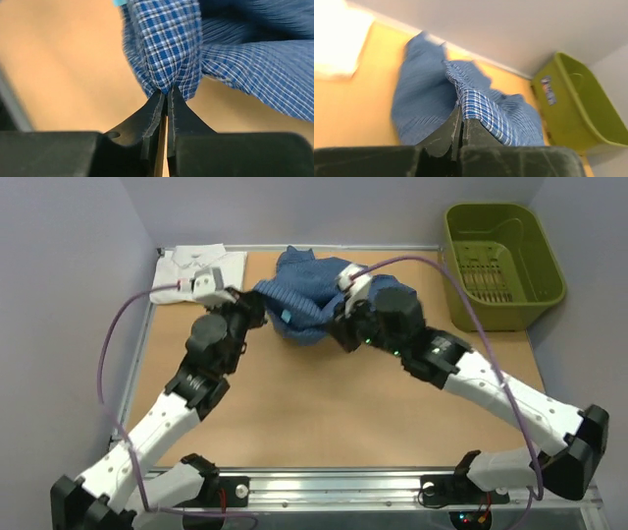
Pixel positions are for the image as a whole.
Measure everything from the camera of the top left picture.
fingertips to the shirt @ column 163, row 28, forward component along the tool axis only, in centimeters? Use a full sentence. The along-axis distance from the fingertips to the shirt @ column 163, row 28 works out to 1.7 centimeters.
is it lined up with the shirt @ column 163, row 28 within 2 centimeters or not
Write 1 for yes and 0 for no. 0
